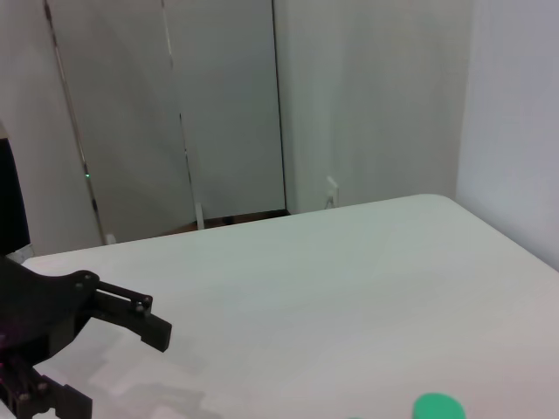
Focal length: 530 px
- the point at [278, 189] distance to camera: 184.6 centimeters.
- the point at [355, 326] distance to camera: 48.3 centimeters.
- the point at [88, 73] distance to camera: 153.7 centimeters.
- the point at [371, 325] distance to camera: 48.4 centimeters.
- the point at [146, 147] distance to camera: 167.8 centimeters.
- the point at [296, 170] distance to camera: 164.2 centimeters.
